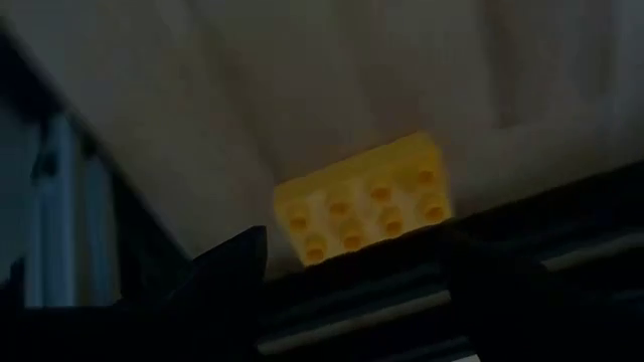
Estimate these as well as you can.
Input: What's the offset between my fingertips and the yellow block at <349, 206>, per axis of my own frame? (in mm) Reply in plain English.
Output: Roughly 1 millimetre left, 3 millimetres up and 19 millimetres forward.
